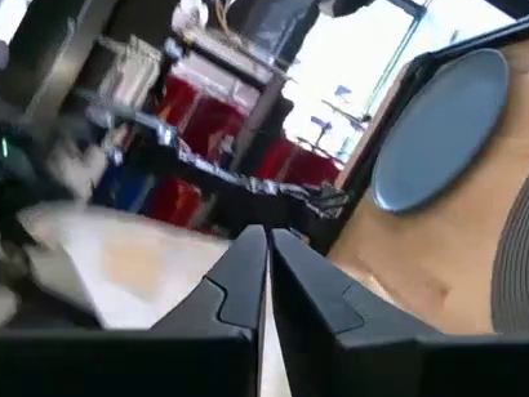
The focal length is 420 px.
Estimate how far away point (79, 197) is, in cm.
40.4
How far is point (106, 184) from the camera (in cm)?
219.2
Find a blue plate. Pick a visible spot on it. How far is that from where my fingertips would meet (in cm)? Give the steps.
Where the fingertips would meet: pixel (269, 245), depth ≈ 10.9 cm
Blue plate: pixel (440, 128), depth ≈ 60.5 cm
Ahead = object depth - fingertip depth = 60.5 - 10.9 = 49.6 cm
Right of the fingertips ≈ 29.7 cm
Down from the fingertips ≈ -8.6 cm
Total distance = sqrt(ahead^2 + right^2 + down^2) = sqrt(49.6^2 + 29.7^2 + (-8.6)^2) = 58.4 cm
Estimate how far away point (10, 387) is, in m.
0.036
